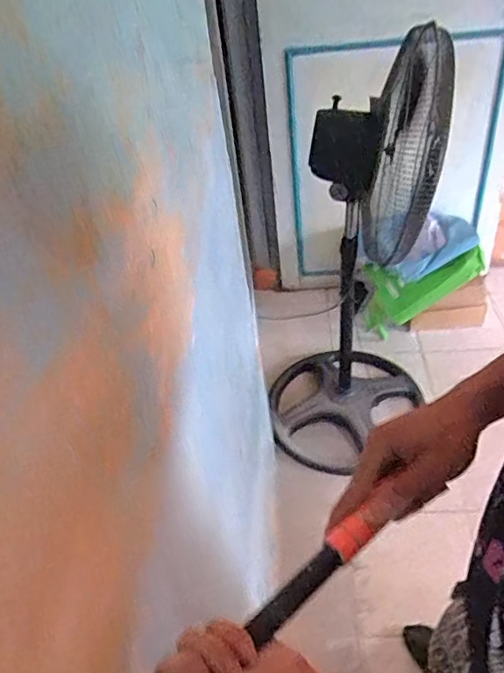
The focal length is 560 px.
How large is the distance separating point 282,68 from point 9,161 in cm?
148.1

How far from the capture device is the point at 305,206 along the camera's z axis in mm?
2026

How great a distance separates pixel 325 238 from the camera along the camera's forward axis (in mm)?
2177

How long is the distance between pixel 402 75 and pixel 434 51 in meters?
0.073

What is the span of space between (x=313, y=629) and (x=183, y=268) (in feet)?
3.242

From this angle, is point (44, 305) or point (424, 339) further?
point (424, 339)

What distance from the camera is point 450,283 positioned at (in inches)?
69.58

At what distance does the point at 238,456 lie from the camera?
103.5 cm

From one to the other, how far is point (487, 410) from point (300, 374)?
57.26 inches

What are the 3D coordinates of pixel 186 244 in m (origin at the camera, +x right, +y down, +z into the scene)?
(-0.071, -0.099, 0.598)

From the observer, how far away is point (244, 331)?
1120 mm

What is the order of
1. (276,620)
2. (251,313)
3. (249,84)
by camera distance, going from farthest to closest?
(249,84) → (251,313) → (276,620)

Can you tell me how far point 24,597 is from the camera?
259 millimetres

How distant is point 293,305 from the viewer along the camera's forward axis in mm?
2320

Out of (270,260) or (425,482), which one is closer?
(425,482)

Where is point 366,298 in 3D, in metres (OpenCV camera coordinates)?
(0.319, -0.105, 1.535)

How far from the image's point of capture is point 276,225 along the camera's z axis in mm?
2035

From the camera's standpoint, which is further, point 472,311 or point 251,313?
point 472,311

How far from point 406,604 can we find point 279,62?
1.429 meters

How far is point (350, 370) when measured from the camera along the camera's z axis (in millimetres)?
1761

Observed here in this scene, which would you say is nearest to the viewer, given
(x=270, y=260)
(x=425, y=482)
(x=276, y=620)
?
(x=276, y=620)

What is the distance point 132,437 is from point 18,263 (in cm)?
19.9

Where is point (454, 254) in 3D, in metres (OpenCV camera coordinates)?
(0.657, -0.267, 1.785)
